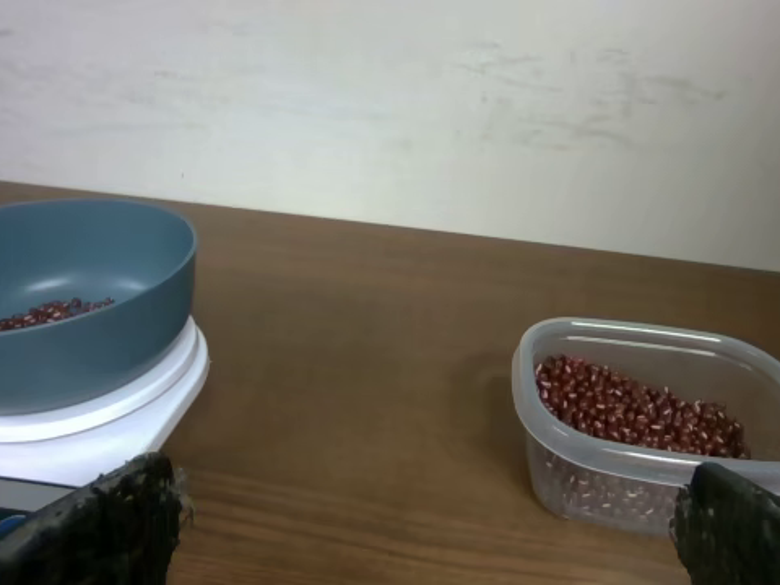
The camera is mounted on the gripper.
**how far sideways is the bowl located at (15, 257) from the tool tip
(A) right 0.28 m (B) left 0.28 m**
B

**What side-to-side motion aligns the claw with the scale located at (2, 462)?
(A) right 0.22 m (B) left 0.22 m**
B

**Tell me how much farther the gripper must advance to line up with the scale located at (2, 462).
(A) 0.03 m (B) 0.13 m (C) 0.01 m (D) 0.06 m**
B

